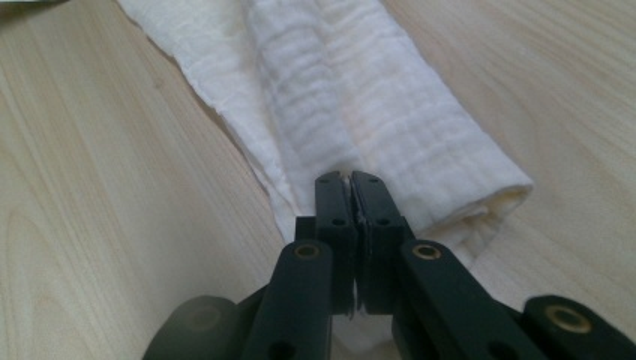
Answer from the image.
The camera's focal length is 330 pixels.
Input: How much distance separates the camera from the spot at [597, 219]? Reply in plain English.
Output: Estimated at 10.3cm.
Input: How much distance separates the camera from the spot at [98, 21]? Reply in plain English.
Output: Estimated at 18.0cm.
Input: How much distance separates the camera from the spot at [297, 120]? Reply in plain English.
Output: Estimated at 10.8cm.
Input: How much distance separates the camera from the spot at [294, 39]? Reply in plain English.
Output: Estimated at 11.9cm.
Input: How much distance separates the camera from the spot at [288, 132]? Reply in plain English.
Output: Estimated at 10.9cm.
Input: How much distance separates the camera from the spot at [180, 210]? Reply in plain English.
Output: Estimated at 12.5cm.
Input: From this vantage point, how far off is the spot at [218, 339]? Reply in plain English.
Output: It's roughly 5.0cm from the lens.
